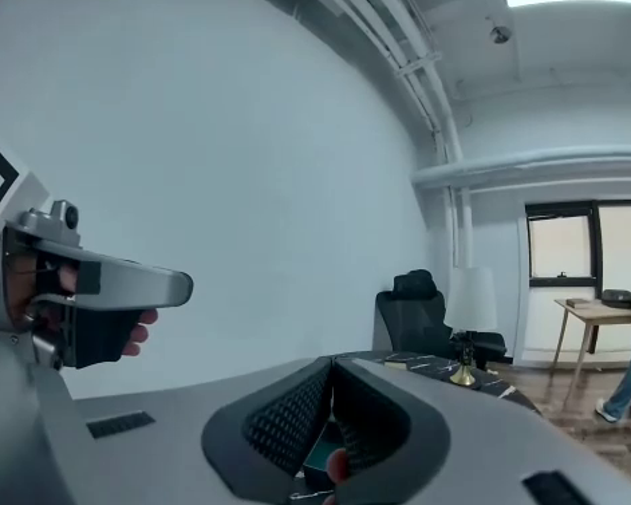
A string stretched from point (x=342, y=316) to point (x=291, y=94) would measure 1206 mm.
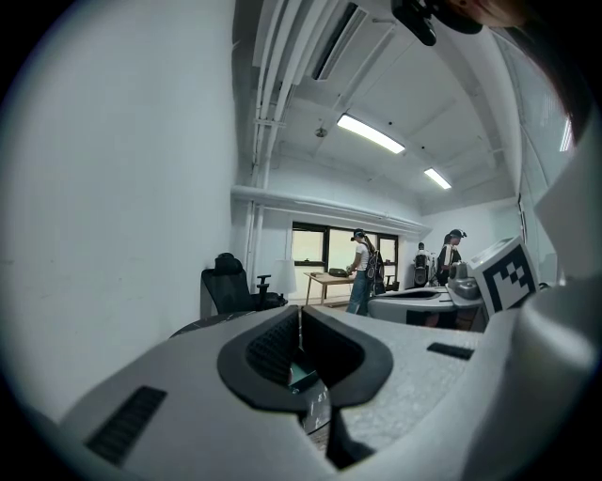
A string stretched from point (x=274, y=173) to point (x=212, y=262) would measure 2036 mm.
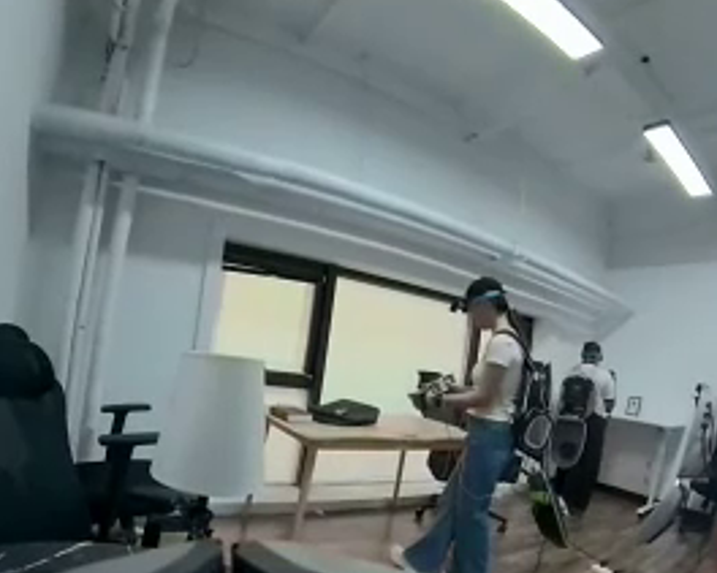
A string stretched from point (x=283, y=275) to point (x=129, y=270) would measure 1180 mm.
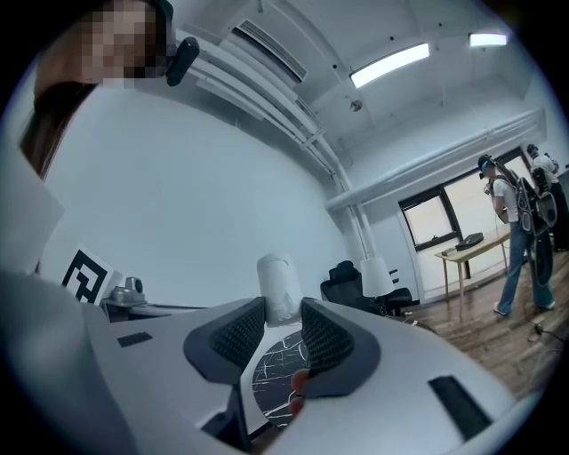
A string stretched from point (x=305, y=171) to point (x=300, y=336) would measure 2217 mm.
